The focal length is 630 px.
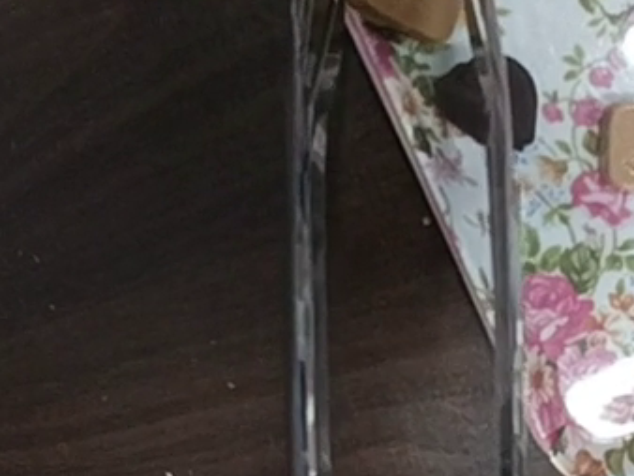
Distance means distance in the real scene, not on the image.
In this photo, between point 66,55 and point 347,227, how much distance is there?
13.0cm

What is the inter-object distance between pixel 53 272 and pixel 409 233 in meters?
0.143

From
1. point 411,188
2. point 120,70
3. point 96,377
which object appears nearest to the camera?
point 411,188

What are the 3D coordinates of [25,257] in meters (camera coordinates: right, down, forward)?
(-0.121, 0.007, 0.244)

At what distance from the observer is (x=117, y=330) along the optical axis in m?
0.234

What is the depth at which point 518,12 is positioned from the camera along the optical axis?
0.566ft

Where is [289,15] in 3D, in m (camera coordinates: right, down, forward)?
(-0.010, -0.073, 0.200)

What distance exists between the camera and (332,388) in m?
0.211

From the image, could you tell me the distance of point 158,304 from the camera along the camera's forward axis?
227mm

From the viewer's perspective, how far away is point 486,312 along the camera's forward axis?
6.91 inches

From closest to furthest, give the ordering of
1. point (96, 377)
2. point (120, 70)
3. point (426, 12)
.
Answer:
point (426, 12)
point (120, 70)
point (96, 377)

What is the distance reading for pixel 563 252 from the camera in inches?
6.98

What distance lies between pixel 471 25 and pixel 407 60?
2.2cm

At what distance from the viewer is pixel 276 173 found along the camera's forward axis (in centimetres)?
20.8

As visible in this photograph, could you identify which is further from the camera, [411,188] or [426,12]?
[411,188]

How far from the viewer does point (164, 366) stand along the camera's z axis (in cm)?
23.0

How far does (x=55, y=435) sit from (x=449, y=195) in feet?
0.647

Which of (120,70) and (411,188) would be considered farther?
(120,70)

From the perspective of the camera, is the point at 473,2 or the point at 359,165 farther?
the point at 359,165

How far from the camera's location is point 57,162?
0.767 feet

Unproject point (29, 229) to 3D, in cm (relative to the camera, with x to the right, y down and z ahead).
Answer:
(-11.8, -0.4, 24.2)

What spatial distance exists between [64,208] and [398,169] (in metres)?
0.131

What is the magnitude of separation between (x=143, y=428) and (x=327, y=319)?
9.2 cm
